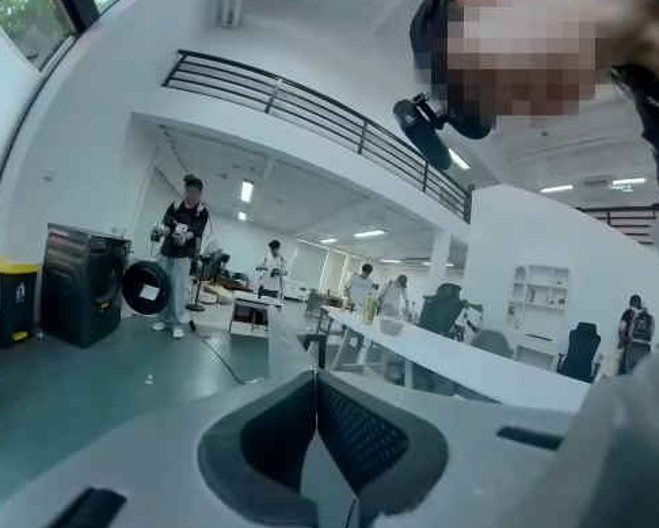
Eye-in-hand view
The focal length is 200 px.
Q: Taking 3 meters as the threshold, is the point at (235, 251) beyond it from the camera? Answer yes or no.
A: Yes.
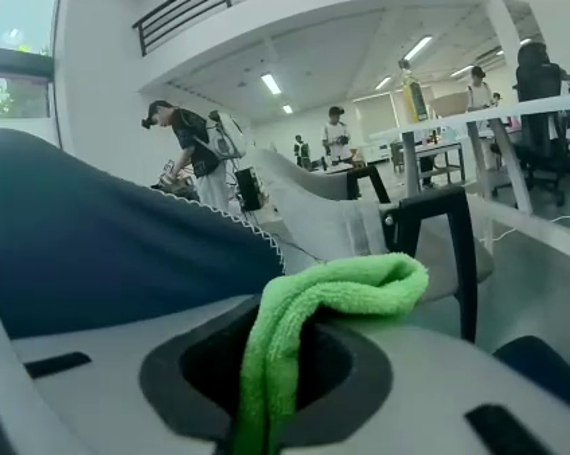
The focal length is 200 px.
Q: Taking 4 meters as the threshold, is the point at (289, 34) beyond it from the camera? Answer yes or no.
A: No.
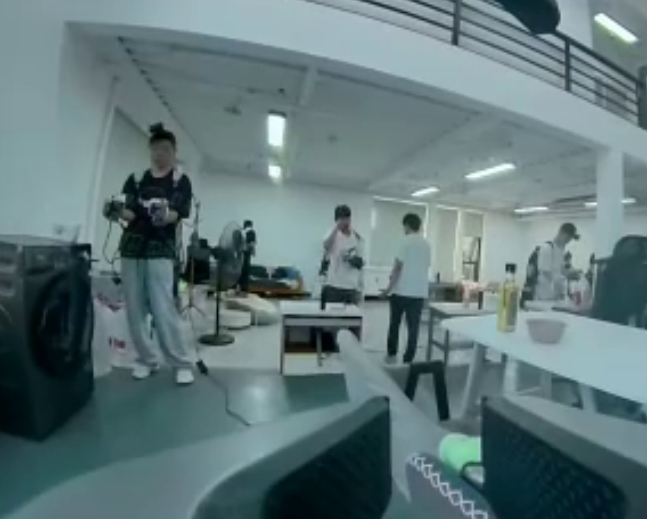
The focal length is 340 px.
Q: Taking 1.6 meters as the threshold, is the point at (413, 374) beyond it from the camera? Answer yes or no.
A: No.
